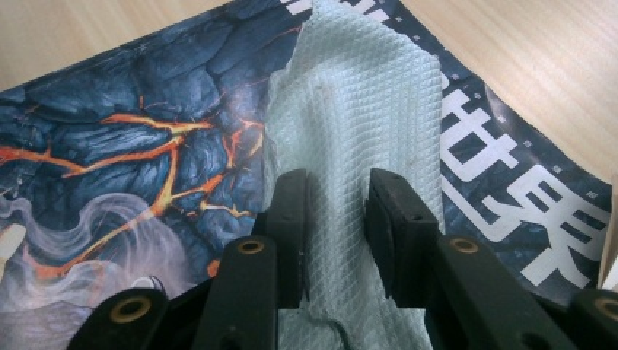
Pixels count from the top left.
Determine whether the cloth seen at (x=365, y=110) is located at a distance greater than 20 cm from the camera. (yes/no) no
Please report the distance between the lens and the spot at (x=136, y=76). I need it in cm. I'd estimate 12.8 cm.
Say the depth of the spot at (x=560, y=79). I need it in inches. Somewhere near 6.4 in.
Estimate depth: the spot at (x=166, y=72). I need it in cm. Maybe 13.1 cm.
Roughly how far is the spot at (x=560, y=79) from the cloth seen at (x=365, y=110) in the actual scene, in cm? Around 13.1 cm.
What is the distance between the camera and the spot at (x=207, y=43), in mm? Depth: 138 mm.
